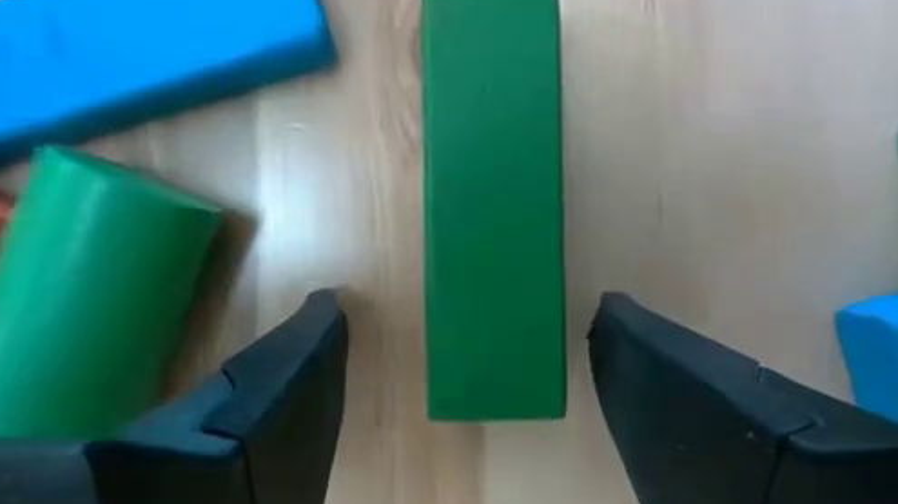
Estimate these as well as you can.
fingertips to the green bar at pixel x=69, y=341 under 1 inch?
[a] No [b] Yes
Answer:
[a]
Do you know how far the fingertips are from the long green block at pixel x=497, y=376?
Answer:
12 millimeters
